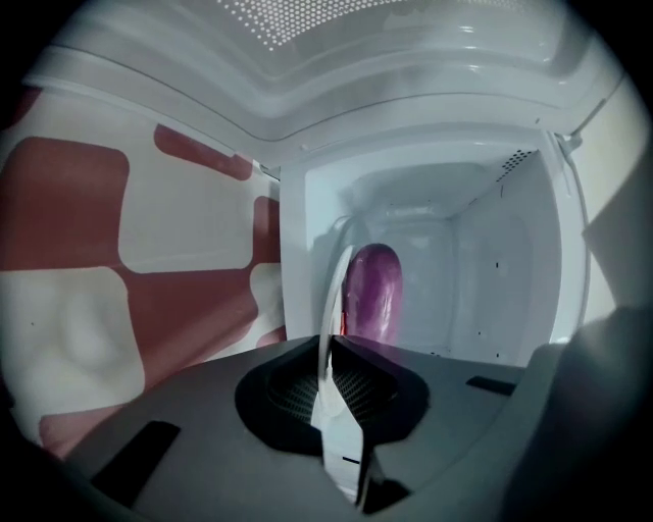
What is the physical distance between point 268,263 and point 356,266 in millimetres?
87

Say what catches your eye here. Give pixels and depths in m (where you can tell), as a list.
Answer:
- white plate [333, 307]
- purple eggplant [373, 291]: 0.109 m

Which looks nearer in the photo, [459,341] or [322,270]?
[322,270]

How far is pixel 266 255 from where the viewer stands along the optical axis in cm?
14.7

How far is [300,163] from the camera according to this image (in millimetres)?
121

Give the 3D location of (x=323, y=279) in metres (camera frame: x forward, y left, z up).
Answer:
(0.139, 0.002, -0.018)

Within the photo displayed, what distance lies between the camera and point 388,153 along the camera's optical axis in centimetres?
9.9

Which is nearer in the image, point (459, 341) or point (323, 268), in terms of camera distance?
point (323, 268)

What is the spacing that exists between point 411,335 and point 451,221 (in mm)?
262

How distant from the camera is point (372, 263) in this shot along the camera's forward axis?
0.11 m

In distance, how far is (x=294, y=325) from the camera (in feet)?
0.43

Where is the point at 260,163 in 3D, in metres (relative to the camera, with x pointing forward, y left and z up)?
(0.118, 0.059, 0.087)

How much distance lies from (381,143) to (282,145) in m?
0.07

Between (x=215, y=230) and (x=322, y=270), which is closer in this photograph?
(x=215, y=230)

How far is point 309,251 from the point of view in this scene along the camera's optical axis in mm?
125

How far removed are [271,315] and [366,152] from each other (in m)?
0.17

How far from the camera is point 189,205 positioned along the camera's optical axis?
80 mm

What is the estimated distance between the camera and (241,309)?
115mm
